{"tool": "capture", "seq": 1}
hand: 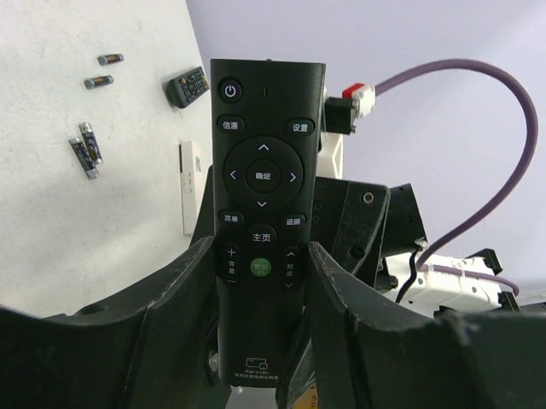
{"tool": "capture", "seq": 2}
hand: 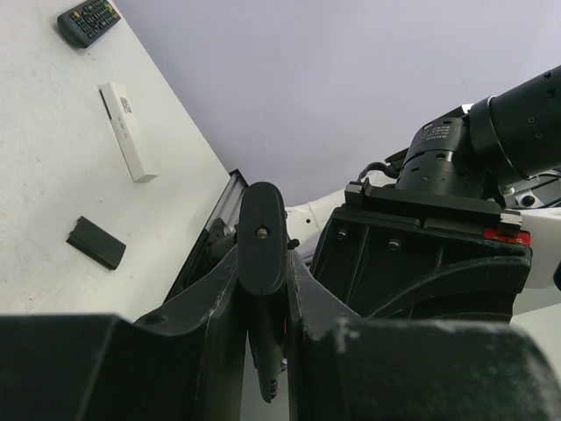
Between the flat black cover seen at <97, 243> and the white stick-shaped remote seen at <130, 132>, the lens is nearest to the flat black cover.
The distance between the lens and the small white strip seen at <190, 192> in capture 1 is 51.3 centimeters.
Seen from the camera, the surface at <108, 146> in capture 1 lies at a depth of 37.5 centimeters.
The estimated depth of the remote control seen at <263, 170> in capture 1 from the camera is 12.6 centimeters.
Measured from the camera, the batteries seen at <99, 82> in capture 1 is 36.7 centimeters away.
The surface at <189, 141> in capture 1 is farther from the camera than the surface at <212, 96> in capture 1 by 41.7 centimeters.
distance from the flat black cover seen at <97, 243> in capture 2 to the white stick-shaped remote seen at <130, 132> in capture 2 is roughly 18.5 centimeters
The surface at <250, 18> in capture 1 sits 70.3 centimeters from the camera.
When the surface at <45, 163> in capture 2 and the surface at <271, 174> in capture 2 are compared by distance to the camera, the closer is the surface at <45, 163> in capture 2.
